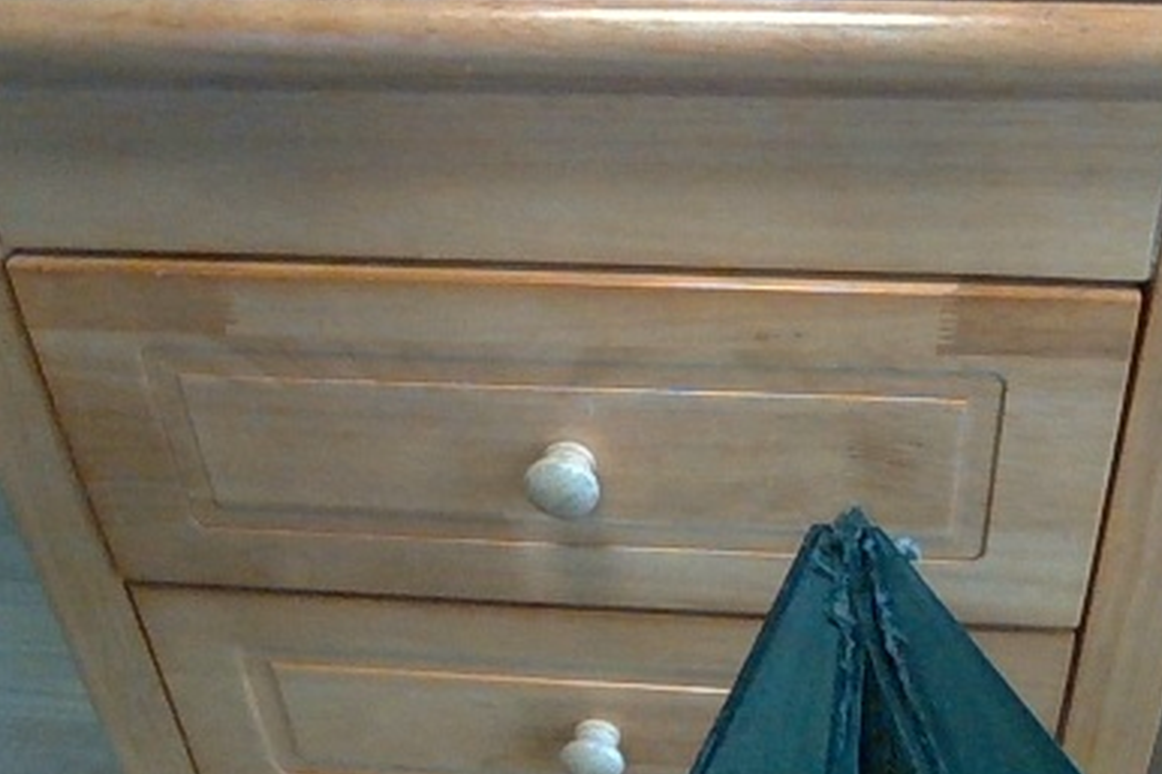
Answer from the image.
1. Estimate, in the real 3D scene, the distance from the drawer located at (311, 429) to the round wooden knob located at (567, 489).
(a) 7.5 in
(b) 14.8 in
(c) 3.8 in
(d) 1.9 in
c
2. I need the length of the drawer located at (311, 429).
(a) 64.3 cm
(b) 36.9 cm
b
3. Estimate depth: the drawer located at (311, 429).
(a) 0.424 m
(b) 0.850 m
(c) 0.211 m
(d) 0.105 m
a
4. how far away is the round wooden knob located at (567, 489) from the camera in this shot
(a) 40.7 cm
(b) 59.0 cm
a
